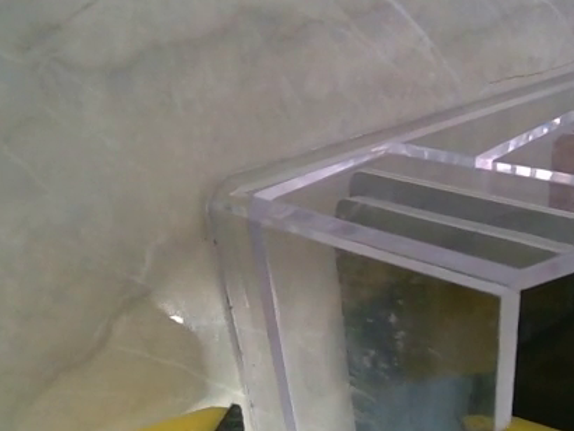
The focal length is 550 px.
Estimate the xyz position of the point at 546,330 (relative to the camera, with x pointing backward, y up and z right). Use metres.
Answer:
(-0.081, -0.018, 0.040)

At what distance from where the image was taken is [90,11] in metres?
0.07

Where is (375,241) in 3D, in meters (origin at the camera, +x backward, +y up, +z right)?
(-0.075, -0.004, 0.012)

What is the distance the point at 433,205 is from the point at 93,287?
0.05m

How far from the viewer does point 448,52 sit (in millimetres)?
100

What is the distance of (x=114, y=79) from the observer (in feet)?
0.25

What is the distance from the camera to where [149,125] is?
3.15 inches

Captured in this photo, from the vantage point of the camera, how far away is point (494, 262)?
0.07 m

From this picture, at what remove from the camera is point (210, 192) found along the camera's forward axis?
0.288 feet

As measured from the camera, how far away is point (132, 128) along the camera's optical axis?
0.08m

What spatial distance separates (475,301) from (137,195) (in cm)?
5.0

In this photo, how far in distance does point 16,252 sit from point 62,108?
0.068ft

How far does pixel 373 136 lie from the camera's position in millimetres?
98

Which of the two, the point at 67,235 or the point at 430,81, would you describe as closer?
the point at 67,235

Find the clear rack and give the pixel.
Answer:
(310, 381)

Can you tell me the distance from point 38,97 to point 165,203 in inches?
0.88

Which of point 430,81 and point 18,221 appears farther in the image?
point 430,81
